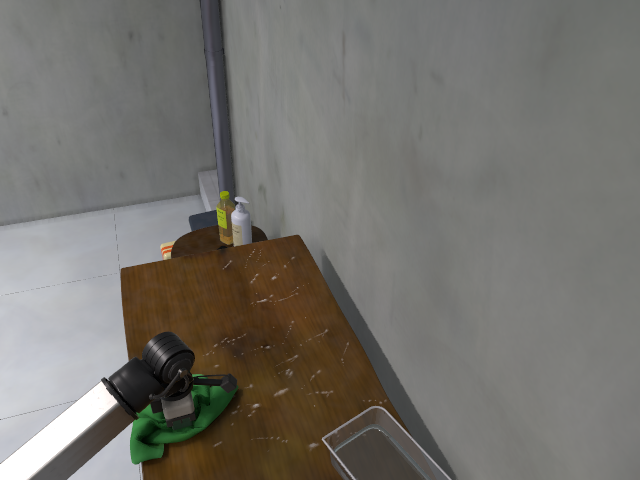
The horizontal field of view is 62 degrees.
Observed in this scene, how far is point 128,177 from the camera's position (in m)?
3.333

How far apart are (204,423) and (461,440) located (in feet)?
1.617

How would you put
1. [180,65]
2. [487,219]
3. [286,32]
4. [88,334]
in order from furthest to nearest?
[180,65] > [88,334] > [286,32] > [487,219]

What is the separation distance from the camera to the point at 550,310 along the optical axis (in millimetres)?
696

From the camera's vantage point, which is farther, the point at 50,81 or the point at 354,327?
the point at 50,81

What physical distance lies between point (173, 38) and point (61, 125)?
0.803 metres

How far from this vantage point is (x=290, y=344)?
1239 mm

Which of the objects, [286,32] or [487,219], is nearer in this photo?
[487,219]

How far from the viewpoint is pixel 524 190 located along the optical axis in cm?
70.0

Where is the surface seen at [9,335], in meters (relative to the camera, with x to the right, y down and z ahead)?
(-1.481, 0.456, 2.544)

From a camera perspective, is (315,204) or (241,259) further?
(315,204)

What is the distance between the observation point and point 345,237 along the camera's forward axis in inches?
55.03

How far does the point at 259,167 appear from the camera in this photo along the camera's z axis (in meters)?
2.264

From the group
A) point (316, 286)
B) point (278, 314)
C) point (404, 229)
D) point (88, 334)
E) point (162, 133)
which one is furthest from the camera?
point (162, 133)

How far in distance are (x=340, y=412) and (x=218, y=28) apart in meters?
1.950

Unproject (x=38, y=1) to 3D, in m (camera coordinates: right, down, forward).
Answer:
(-1.390, -1.177, 2.632)

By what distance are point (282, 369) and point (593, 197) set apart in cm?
77.9

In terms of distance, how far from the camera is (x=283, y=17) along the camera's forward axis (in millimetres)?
1551

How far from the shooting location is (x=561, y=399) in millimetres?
708

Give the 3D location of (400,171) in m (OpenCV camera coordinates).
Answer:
(0.155, -0.132, 1.028)

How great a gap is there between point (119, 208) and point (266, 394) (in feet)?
8.613

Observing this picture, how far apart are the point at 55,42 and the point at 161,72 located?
54.5cm

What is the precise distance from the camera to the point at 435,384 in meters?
1.056
